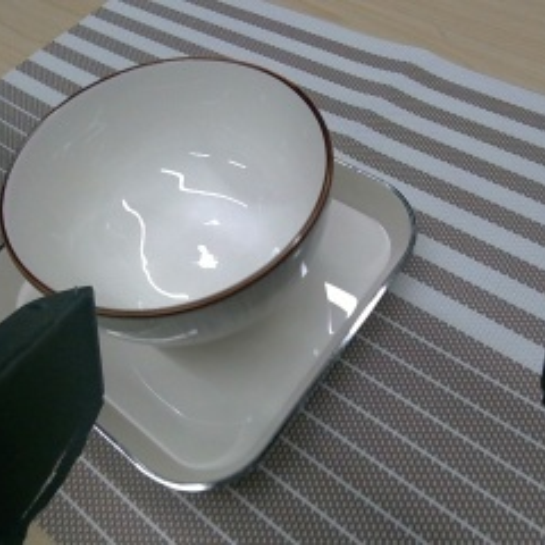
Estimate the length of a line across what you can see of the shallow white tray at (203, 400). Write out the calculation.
Actual size ≈ 14.6 cm
Opposite edges: (117, 442), (414, 229)
Apparent size = √((414 - 117)² + (442 - 229)²) = 365 px
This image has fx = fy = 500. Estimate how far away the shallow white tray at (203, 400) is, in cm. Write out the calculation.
Distance from the camera = focal length · actual size / apparent size = 500 · 14.6 / 365 = 20.0 cm
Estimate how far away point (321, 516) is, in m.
0.170
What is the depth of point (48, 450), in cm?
7.2
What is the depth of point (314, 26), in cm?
31.7
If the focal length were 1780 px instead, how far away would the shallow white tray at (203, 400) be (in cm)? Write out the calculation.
Distance from the camera = focal length · actual size / apparent size = 1780 · 14.6 / 365 = 71.2 cm
